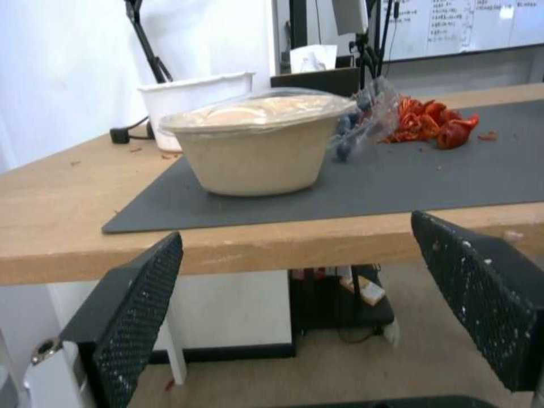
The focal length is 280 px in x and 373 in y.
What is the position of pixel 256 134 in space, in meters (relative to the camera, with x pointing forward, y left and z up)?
(0.244, 0.013, 0.048)

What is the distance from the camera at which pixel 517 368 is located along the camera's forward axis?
0.068m

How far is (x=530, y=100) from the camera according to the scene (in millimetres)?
567

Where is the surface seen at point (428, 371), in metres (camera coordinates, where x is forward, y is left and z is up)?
(1.016, -0.584, -0.460)

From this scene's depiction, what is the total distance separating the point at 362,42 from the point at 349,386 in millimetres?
1585

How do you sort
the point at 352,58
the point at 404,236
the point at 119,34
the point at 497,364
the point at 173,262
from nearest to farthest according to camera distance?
the point at 497,364
the point at 173,262
the point at 404,236
the point at 119,34
the point at 352,58

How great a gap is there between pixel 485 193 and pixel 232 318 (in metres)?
0.982

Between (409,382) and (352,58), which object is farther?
(352,58)

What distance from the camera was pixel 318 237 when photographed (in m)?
0.222

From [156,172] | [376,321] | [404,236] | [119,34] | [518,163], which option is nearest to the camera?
[404,236]

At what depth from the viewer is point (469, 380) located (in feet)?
3.205

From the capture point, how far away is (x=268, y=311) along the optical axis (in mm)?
1083

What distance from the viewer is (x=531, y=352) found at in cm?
6.6

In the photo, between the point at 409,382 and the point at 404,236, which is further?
the point at 409,382

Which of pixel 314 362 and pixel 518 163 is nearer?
pixel 518 163

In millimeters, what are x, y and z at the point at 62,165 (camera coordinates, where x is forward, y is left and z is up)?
(527, 405, 61)

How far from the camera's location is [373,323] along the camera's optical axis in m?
1.130

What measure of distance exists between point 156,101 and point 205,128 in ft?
0.924

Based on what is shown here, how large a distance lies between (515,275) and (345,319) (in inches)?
45.14

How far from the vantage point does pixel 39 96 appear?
2.808ft

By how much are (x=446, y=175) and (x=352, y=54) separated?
2137 millimetres

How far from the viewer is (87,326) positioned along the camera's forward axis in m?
0.071

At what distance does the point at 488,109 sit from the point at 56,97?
1.158m
